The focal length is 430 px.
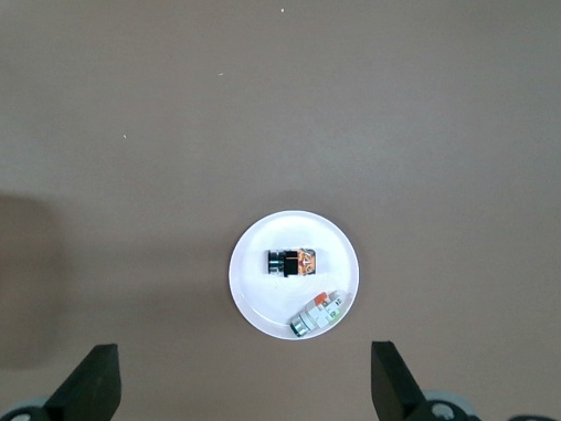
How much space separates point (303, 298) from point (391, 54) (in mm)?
375

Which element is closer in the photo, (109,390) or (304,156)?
(109,390)

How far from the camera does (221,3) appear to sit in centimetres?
60.7

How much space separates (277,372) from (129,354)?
0.721ft

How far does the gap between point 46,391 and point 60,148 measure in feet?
1.186

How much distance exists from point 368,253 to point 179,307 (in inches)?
11.29

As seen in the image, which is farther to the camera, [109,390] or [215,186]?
[215,186]

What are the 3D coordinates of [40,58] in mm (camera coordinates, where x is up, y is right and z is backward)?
(225, -354, -611)

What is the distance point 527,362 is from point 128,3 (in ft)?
2.573

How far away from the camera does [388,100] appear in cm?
61.4

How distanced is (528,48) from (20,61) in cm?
74.3

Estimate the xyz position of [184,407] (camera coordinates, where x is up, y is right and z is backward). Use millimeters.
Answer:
(-290, -141, -635)

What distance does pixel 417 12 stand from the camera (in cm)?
60.8

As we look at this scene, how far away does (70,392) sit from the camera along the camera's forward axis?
0.117 m

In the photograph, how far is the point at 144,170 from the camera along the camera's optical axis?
0.619 m

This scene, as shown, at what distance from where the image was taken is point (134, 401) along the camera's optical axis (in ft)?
2.084

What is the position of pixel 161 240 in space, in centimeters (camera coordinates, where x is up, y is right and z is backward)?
(-4.3, -17.4, -62.4)

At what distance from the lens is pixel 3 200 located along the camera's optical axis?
62.1 centimetres

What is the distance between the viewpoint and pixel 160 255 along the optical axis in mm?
625

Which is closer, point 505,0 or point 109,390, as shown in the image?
point 109,390

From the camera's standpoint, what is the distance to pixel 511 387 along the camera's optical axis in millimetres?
635
